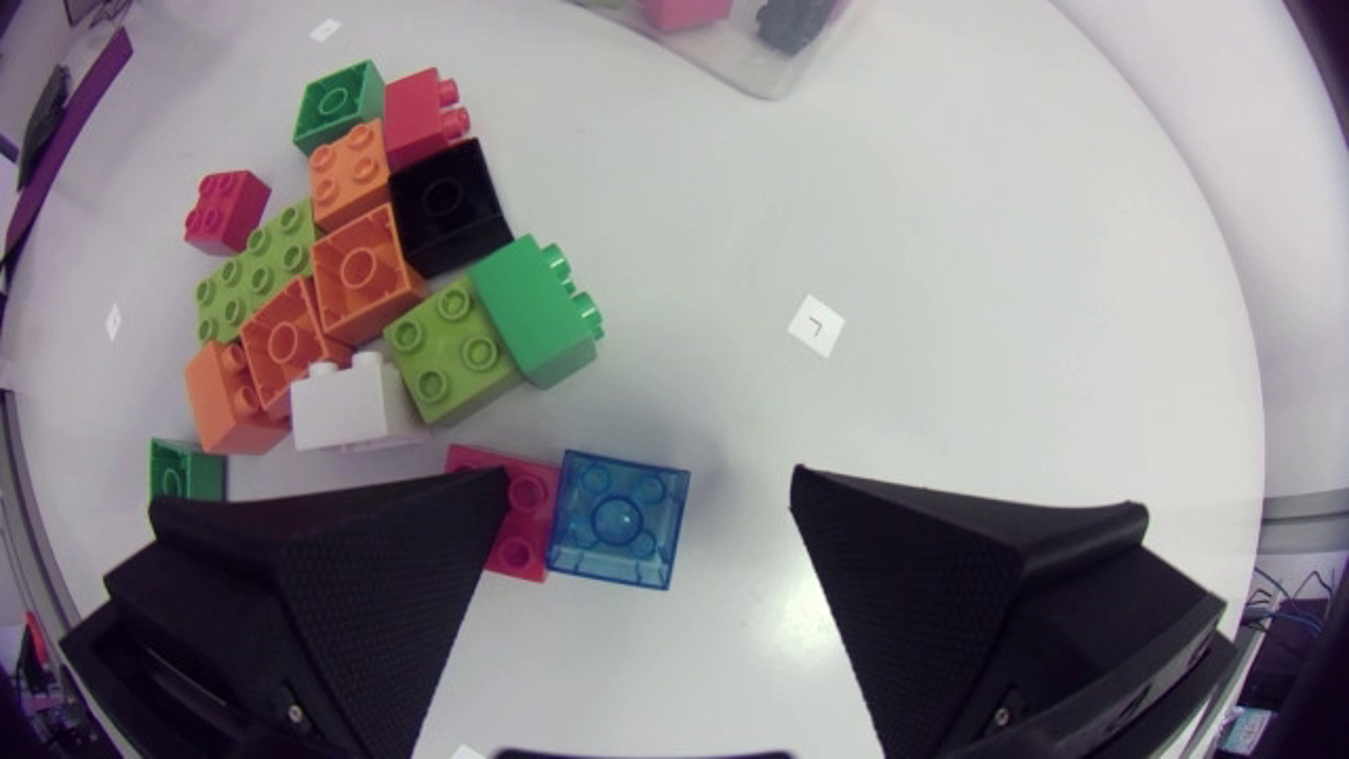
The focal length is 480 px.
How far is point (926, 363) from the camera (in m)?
0.150
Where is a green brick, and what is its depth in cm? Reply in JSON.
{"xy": [452, 359], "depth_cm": 12.0}
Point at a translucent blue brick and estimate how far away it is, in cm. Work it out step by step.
Position in the image: (620, 496)
Opposite edges: (556, 509), (677, 531)
Size in pixels = √((677 − 556)² + (531 − 509)²) = 123 px
Actual size ≈ 2.8 cm
Distance from the camera = focal length × actual size / size in pixels = 480 × 2.8 / 123 = 10.9 cm
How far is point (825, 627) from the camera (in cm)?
13.1
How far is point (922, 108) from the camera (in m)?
0.174
